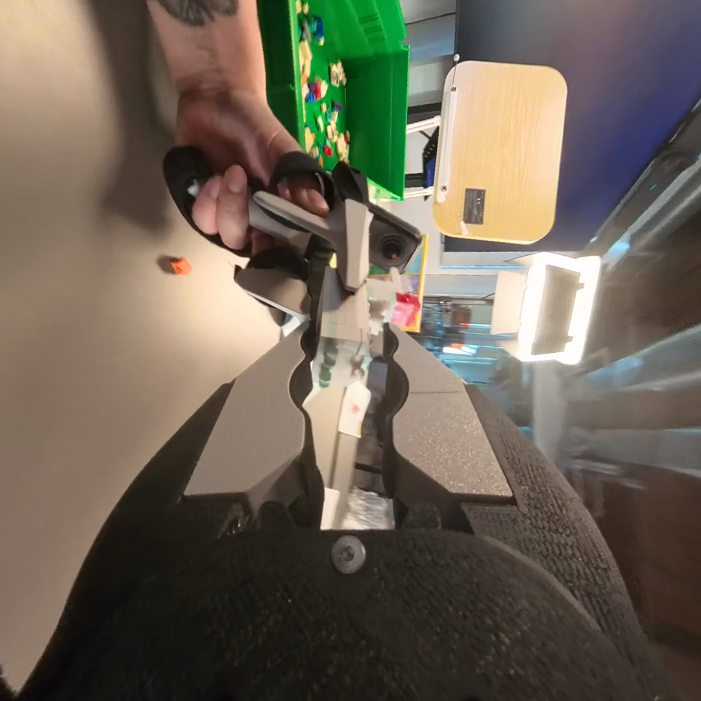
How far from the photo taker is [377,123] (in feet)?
1.586

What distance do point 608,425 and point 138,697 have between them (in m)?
4.627

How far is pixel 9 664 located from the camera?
5.85 inches

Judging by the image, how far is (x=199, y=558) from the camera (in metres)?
0.050

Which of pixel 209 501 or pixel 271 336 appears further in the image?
pixel 271 336

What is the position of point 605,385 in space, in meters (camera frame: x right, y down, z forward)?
(2.960, 0.410, 3.418)

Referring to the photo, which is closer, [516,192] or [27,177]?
[27,177]

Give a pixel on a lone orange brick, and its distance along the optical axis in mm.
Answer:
[176,264], 211 mm

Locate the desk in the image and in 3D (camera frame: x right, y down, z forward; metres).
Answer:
[68,341], at (-0.154, -0.005, 0.160)

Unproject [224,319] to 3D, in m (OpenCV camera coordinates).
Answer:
(-0.117, -0.029, 0.272)

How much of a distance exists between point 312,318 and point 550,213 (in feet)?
2.096

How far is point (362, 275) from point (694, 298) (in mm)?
4054

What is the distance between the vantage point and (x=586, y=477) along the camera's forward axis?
12.715 ft

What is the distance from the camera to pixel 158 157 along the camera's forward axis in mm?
199

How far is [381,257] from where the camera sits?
0.887 feet

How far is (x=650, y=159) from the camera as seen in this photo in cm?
142.0

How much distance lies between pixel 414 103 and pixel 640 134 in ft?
5.355

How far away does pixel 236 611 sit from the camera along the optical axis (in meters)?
0.044

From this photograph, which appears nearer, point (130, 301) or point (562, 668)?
point (562, 668)
